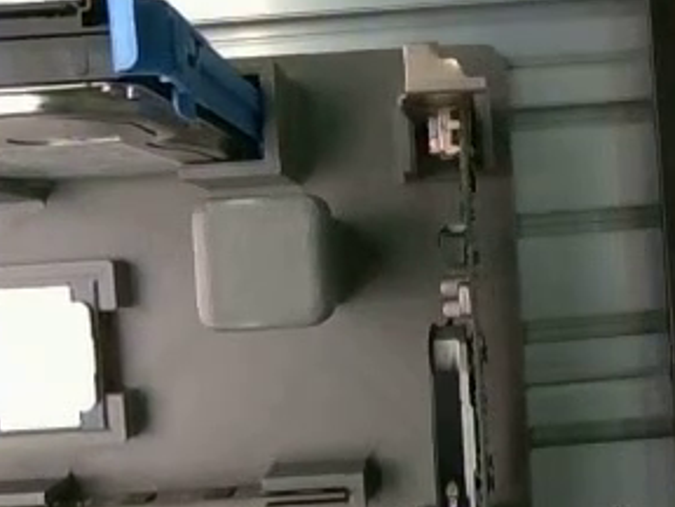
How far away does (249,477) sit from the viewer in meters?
0.345

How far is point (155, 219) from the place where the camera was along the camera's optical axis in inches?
13.78

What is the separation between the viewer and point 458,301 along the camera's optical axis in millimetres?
274

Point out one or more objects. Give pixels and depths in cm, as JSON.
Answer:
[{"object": "gpu", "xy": [460, 494], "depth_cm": 26.9}]

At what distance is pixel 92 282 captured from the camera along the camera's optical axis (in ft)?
1.119

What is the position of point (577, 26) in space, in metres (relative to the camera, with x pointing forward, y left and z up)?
(0.338, -0.089, 0.084)

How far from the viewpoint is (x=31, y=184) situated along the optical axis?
0.343 metres

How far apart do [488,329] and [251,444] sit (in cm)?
9.7

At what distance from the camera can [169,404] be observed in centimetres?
34.9

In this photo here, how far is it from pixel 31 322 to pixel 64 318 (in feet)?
0.039

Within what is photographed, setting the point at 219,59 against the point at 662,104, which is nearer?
the point at 219,59

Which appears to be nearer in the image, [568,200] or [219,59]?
[219,59]

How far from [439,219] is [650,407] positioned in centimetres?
10.6

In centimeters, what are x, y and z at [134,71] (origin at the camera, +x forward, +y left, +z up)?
(19.0, 3.9, 3.6)

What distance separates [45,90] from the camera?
7.88 inches

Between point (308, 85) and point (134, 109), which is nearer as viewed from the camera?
point (134, 109)

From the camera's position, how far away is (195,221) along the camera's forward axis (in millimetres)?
207

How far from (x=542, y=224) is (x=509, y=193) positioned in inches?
0.67
